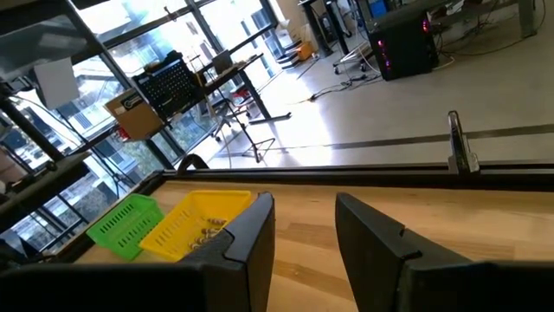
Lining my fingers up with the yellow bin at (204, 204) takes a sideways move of 14 cm left.
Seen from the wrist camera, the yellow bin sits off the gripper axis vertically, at 18 cm down.
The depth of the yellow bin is 45 cm.
